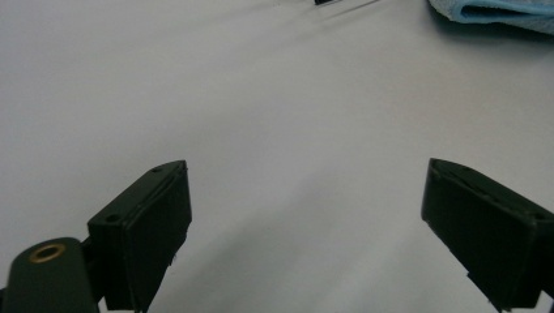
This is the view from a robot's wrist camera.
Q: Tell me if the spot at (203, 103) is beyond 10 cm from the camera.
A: yep
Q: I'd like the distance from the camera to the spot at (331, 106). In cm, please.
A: 19.6 cm
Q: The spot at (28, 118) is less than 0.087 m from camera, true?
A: nope
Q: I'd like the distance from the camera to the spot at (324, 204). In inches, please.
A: 5.8 in
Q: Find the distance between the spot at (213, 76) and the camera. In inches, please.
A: 7.9 in
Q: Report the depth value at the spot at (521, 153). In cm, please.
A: 19.0 cm
